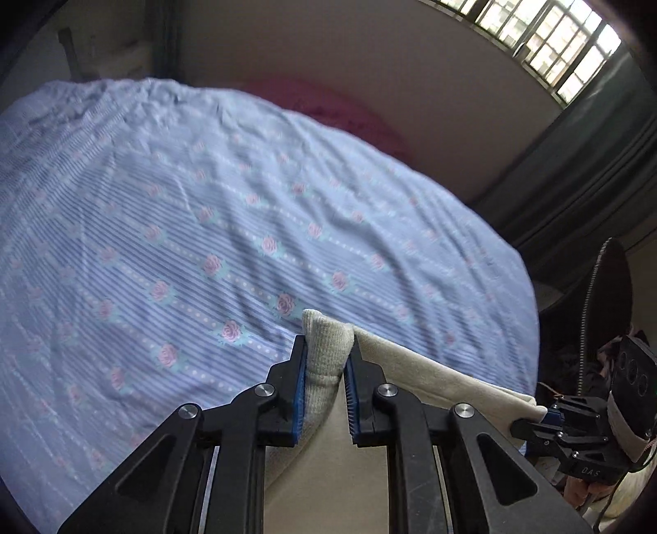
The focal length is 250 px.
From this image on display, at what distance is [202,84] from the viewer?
1.013 metres

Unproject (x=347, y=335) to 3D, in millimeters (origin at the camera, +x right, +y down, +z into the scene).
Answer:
(9, 23, 102)

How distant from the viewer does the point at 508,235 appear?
113.6 cm

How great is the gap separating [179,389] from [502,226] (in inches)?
59.08

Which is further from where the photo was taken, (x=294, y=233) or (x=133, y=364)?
(x=294, y=233)

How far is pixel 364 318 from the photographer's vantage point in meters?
0.262

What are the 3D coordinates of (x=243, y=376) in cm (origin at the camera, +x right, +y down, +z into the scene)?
(-7.2, 8.5, 20.4)

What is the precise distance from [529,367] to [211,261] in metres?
0.536

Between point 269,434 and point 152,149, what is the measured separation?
0.400 metres

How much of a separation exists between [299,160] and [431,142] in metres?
1.044

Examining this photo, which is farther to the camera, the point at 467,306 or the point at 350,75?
the point at 350,75

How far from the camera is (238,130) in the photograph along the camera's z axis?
0.331m

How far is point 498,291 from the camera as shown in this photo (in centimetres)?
36.8

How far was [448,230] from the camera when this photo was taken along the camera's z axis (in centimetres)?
37.8

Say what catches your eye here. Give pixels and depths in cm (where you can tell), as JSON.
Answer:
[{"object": "cream white pants", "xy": [415, 370], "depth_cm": 10.7}, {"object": "dark curtain", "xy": [575, 185]}, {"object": "pink pillow", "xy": [329, 111], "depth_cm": 89.6}]

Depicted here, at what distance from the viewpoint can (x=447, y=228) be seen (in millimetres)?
379

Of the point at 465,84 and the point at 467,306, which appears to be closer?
the point at 467,306

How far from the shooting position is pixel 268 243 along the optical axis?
263mm
